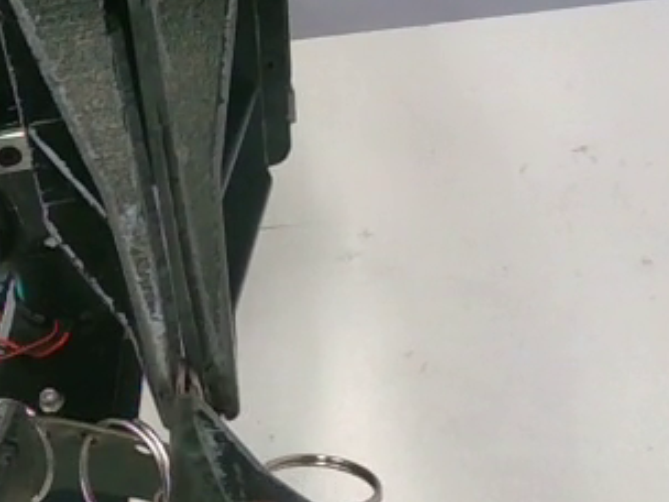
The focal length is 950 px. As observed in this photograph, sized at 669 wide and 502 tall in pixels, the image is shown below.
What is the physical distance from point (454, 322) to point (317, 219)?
11.2cm

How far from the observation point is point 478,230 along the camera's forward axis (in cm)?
57.0

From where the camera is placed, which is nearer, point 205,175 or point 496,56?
point 205,175

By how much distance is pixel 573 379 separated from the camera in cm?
48.9

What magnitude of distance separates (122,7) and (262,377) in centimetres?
34.2

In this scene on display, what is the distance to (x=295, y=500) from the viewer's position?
0.331 ft

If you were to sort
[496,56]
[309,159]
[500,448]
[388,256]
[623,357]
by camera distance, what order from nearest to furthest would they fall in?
[500,448] < [623,357] < [388,256] < [309,159] < [496,56]

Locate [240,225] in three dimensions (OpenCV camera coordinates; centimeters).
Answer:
(-2.0, -0.5, 19.8)

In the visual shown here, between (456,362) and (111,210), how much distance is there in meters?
0.354

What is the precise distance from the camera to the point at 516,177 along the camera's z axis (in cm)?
60.1

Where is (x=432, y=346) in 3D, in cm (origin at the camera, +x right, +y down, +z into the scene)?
(4.7, 4.9, 50.7)

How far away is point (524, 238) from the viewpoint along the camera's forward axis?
1.844ft

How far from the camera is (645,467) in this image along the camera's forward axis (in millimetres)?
453

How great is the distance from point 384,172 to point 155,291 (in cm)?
45.6

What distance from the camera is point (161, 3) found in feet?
0.554

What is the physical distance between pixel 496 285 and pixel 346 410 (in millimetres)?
114

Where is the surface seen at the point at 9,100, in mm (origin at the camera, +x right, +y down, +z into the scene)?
(-73, -34, 206)

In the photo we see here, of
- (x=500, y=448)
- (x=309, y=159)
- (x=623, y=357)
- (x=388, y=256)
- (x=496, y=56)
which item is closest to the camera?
(x=500, y=448)

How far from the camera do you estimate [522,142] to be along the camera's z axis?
2.046 feet

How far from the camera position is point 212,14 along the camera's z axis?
0.172 metres

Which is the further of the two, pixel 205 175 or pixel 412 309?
pixel 412 309

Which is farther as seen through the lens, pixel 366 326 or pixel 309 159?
pixel 309 159

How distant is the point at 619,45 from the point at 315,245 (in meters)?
0.264
